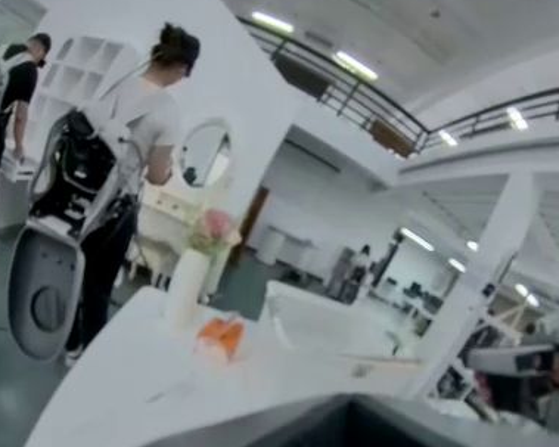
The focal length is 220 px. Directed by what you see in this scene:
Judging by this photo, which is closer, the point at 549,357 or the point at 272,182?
the point at 549,357

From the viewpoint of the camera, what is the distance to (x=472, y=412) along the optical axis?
3.048 feet

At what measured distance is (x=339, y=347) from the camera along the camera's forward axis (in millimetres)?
580

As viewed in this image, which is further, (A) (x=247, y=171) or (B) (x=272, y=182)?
(B) (x=272, y=182)

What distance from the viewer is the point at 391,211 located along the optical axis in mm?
4476

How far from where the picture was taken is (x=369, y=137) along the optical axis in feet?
11.510

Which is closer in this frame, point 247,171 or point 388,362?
point 388,362

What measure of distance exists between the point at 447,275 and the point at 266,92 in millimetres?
5177

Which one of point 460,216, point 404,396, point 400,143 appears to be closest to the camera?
point 404,396

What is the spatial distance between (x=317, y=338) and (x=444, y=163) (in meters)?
2.939

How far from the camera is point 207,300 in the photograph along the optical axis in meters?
2.152

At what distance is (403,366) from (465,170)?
254.8cm

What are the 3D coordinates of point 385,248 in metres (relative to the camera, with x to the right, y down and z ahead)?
(2.329, 0.488, 4.547)

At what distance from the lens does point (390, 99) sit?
11.495 feet

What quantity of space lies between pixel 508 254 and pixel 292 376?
1756 millimetres

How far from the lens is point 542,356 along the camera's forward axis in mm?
91

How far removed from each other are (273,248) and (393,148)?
290.9 centimetres

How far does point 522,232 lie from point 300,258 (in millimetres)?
3789

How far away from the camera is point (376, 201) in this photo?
4.470 m

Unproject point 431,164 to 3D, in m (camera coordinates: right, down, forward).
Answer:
(2.032, -0.951, 2.693)

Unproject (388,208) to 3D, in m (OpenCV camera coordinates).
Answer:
(2.300, -0.407, 4.476)

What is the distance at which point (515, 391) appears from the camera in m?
0.105

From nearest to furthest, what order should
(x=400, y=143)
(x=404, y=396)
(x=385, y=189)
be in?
(x=404, y=396) < (x=400, y=143) < (x=385, y=189)
